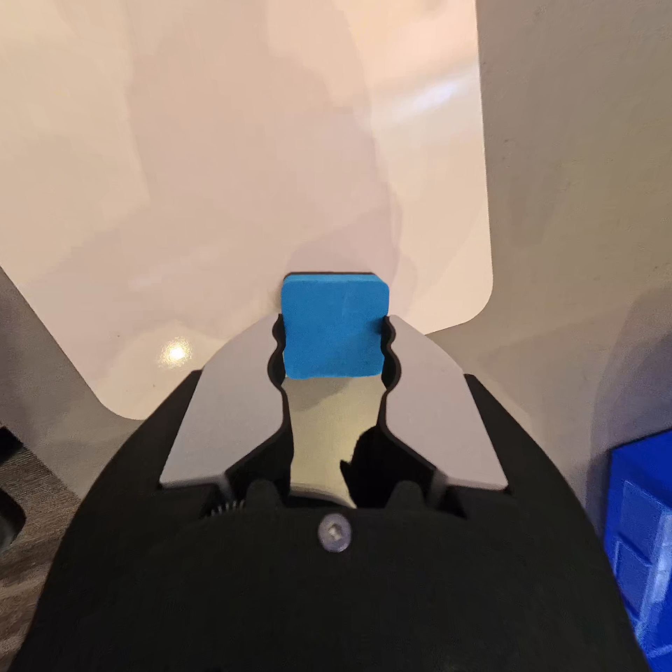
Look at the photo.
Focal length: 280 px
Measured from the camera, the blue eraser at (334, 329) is 135 millimetres away.
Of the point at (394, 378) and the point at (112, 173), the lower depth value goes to the point at (394, 378).
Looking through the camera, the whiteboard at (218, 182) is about 127 millimetres away.
